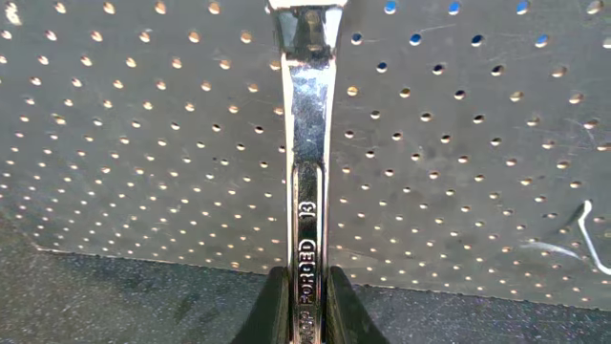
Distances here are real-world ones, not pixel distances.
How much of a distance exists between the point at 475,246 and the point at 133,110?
0.802 feet

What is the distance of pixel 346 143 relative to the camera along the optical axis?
0.583 feet

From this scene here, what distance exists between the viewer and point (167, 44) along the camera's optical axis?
0.504 ft

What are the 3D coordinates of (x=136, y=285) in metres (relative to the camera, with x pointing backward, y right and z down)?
(-0.282, -0.149, 0.103)

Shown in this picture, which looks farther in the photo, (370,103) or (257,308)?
(370,103)

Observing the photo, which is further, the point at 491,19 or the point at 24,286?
the point at 24,286

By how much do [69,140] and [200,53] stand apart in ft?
0.406

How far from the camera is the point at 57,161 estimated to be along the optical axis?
22.2cm

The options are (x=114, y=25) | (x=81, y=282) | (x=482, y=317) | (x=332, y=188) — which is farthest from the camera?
(x=81, y=282)

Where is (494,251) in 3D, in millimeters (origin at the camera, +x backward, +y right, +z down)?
(-220, 140, 57)

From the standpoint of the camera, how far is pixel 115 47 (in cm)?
15.9

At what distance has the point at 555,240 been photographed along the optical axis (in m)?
0.205

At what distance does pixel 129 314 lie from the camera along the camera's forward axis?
0.863 ft

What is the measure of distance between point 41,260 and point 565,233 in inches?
17.48

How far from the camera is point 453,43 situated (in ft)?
0.444

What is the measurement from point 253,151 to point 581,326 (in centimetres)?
28.7

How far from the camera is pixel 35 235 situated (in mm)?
295
